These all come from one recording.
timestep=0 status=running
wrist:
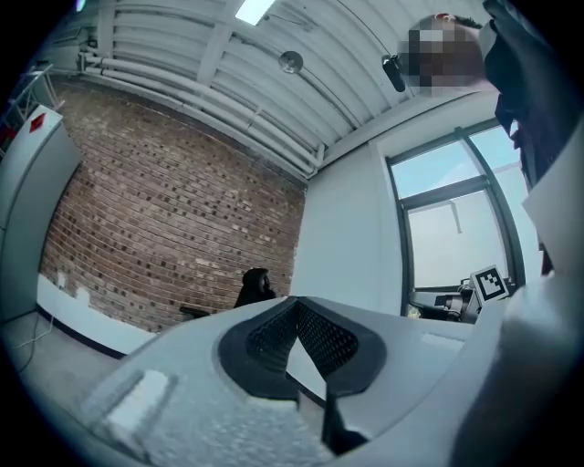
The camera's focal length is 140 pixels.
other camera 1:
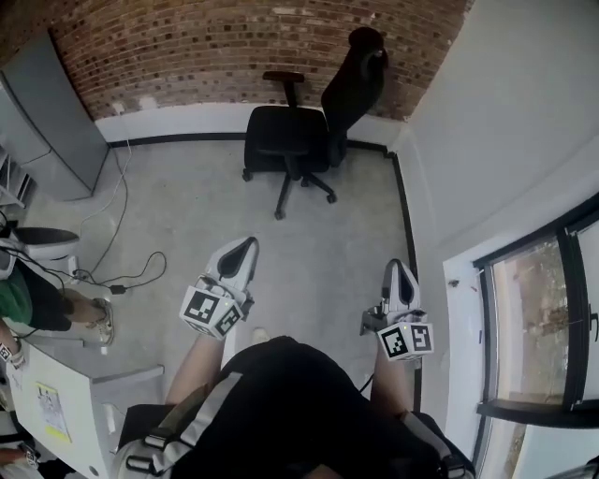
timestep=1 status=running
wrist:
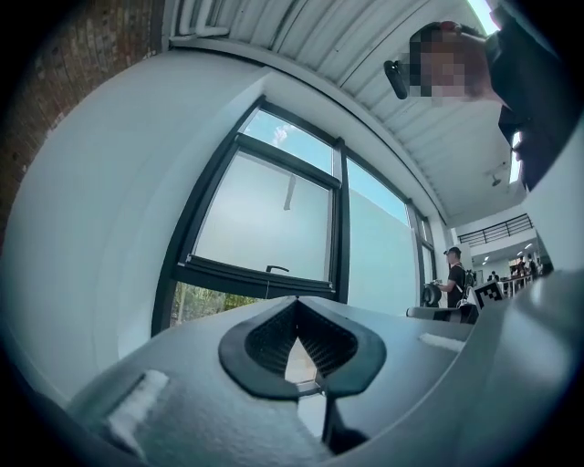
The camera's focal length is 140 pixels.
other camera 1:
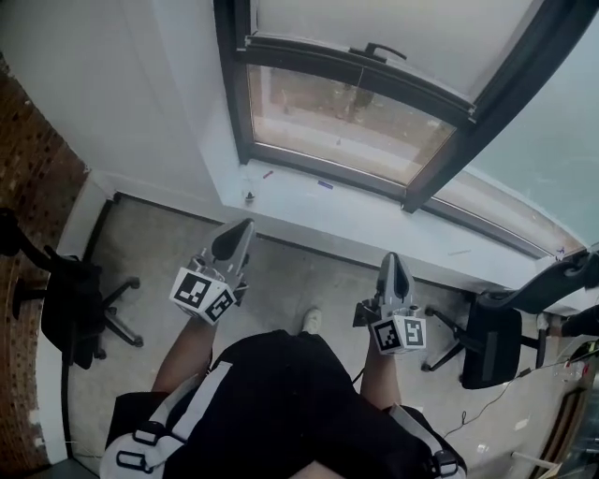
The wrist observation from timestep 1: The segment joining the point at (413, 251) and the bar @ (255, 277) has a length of 2.21 m.
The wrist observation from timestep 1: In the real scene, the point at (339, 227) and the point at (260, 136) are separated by 0.94 m, point to point.
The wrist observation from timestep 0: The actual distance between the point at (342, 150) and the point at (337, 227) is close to 1.02 m.
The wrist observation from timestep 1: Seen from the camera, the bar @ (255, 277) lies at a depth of 0.61 m.
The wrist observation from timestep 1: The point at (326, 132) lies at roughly 1.29 m from the camera.
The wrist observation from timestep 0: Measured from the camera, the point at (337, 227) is 1.35 m away.
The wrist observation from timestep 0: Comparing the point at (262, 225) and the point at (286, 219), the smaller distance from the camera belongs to the point at (262, 225).
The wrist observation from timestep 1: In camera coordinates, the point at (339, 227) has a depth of 0.91 m.
